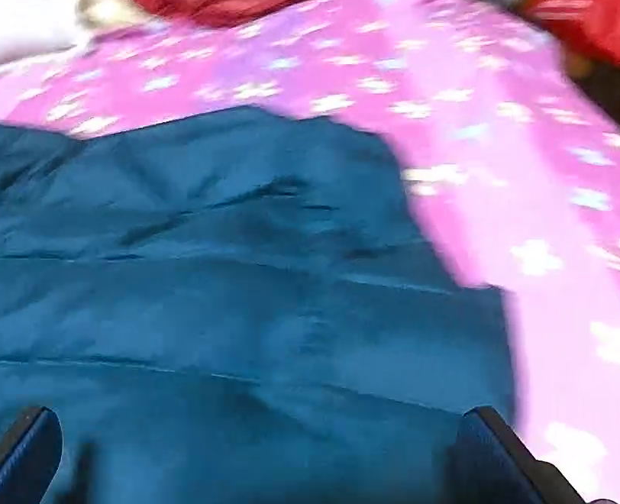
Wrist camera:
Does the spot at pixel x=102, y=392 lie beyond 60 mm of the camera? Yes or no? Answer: yes
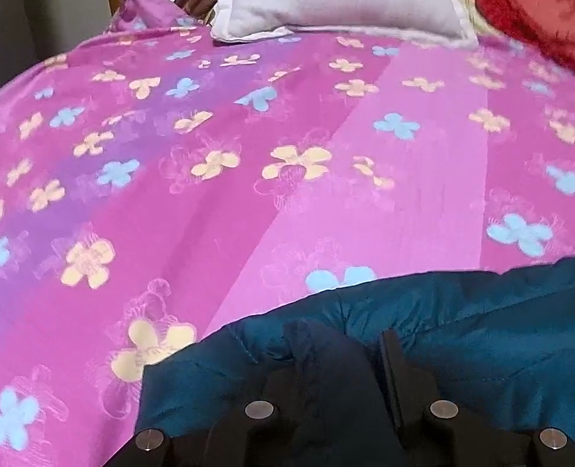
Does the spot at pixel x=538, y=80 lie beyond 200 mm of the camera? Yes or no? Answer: yes
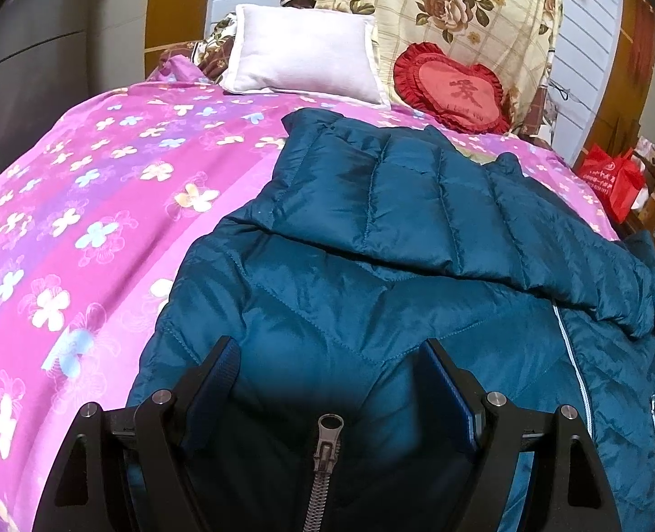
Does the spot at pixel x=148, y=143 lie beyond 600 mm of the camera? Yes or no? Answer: no
